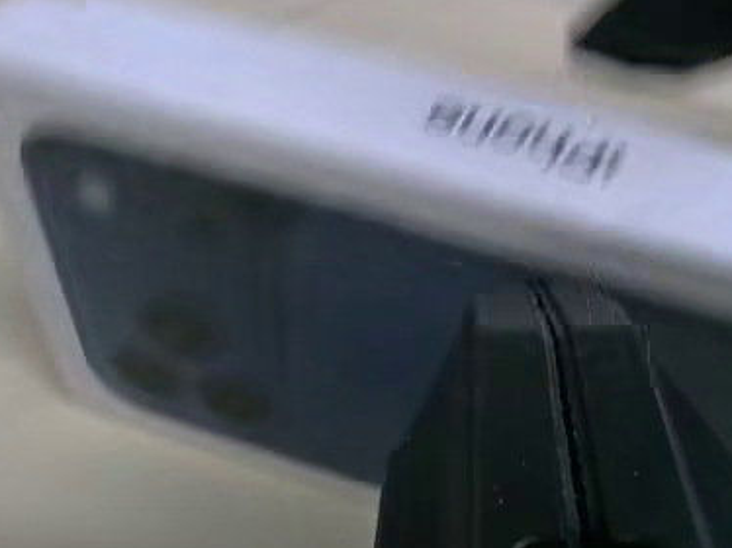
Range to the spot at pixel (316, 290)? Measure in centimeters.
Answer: Approximately 12.3 cm
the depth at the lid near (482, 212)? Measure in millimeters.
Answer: Approximately 101 mm
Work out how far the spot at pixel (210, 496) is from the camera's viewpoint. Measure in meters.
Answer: Approximately 0.174 m
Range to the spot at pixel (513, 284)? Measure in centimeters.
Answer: Approximately 10.8 cm
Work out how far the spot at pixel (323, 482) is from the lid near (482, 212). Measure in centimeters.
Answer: Approximately 9.2 cm
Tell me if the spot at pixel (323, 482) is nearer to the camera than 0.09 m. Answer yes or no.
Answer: No
